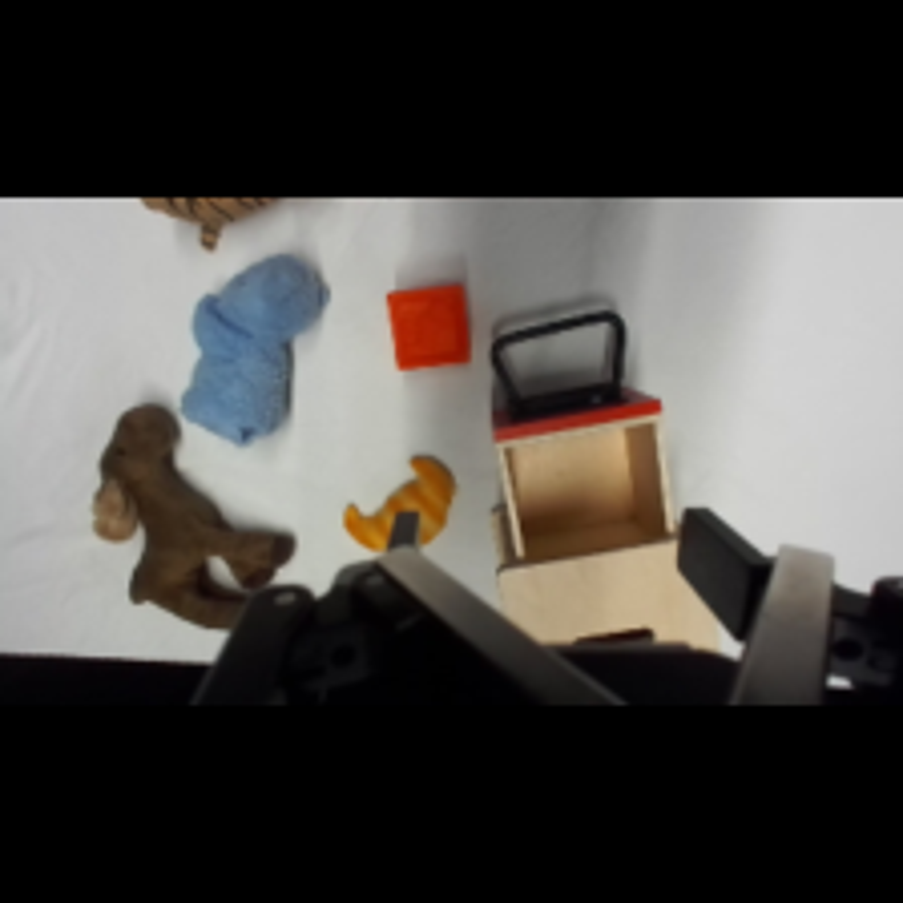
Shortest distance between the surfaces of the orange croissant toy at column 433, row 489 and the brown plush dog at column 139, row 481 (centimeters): 6 cm
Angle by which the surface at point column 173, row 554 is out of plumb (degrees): 81 deg
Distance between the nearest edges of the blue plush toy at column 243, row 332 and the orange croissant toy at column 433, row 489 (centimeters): 10 cm
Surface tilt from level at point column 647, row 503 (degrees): 89 deg
